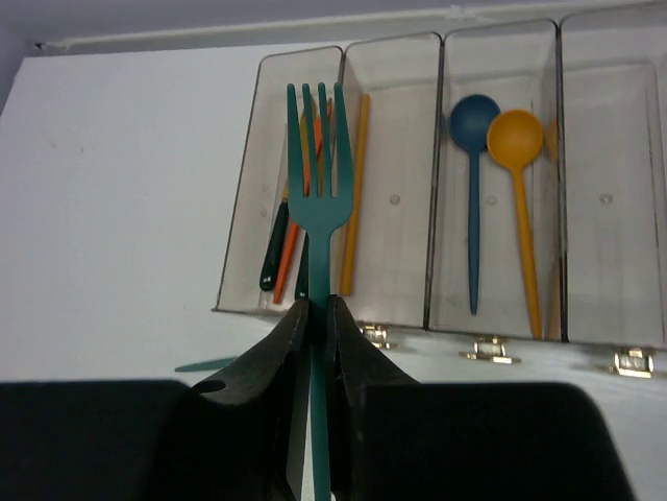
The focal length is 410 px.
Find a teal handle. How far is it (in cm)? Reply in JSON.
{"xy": [274, 251], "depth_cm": 37.0}
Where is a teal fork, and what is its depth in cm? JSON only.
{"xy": [320, 213], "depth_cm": 14.2}
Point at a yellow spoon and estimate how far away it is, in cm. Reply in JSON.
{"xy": [515, 130], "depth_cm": 32.1}
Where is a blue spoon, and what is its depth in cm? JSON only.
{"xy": [473, 114], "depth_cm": 33.4}
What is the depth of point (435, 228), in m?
0.32
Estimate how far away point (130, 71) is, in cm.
51.1
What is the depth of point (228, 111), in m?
0.44
